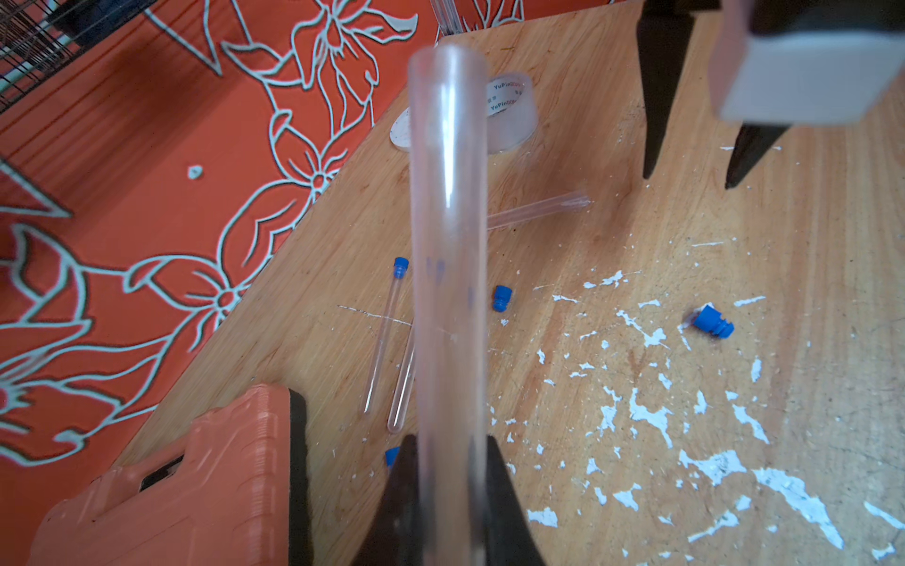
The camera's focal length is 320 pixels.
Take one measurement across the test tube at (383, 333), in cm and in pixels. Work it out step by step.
True size: about 15.5 cm
Edge pixels: (364, 412), (402, 257)
Size in the image = sqrt((402 - 364)^2 + (412 - 257)^2) = 160 px
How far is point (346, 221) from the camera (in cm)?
46.7
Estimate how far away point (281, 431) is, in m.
0.275
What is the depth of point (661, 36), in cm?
15.2
